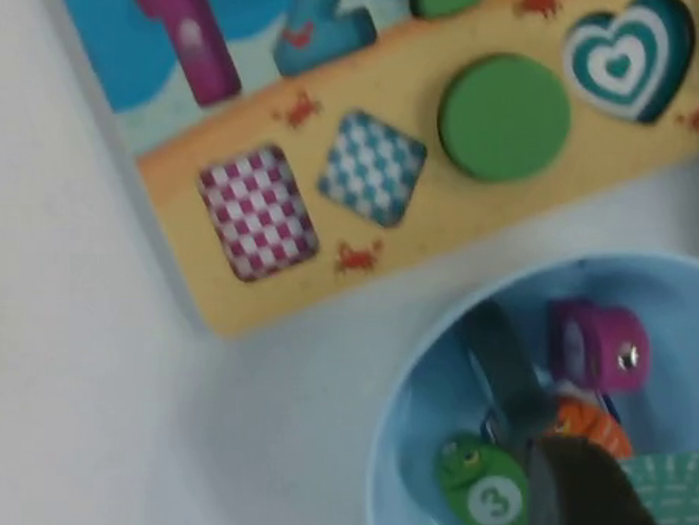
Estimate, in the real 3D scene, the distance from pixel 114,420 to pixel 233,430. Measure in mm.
32 millimetres.
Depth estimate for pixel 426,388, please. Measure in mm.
252 millimetres.
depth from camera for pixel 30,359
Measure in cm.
24.4 centimetres.
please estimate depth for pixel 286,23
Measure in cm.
23.6 centimetres.
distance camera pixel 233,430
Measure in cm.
25.1 centimetres.
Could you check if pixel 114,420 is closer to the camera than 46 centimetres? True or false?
True.
